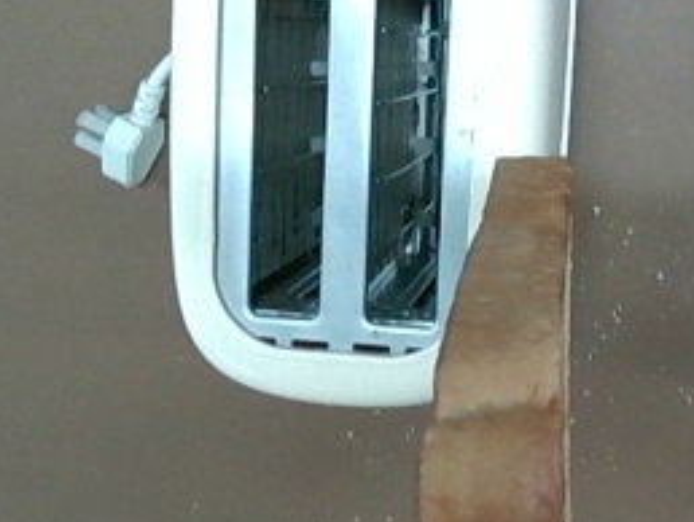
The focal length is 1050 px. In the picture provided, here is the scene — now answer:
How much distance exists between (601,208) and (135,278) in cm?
24.1

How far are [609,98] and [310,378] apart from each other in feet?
0.702

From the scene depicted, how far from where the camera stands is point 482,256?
187mm

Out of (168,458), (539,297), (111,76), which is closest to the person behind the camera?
(539,297)

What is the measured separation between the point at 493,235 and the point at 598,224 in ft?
1.064

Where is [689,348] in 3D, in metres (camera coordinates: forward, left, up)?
(0.506, -0.171, -0.045)

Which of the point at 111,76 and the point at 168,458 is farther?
the point at 168,458

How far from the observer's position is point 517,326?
0.160 m

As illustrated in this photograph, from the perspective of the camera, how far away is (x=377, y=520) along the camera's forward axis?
22.26 inches

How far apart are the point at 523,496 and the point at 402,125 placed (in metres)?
0.259

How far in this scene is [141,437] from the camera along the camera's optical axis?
58.7 cm

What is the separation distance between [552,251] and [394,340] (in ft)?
0.621

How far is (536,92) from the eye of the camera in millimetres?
348

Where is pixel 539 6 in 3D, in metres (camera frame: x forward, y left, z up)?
(0.343, -0.064, 0.086)

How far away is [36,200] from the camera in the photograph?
1.878 feet

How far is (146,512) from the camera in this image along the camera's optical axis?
59.6cm

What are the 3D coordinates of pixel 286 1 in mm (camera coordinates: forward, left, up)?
(380, 21, 94)

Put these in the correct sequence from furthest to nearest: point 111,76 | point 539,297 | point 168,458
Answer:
point 168,458, point 111,76, point 539,297

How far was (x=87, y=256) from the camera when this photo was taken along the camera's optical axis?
57.2 centimetres

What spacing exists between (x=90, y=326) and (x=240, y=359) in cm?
21.8

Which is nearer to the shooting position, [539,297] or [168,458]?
[539,297]

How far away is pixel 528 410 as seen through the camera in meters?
0.141
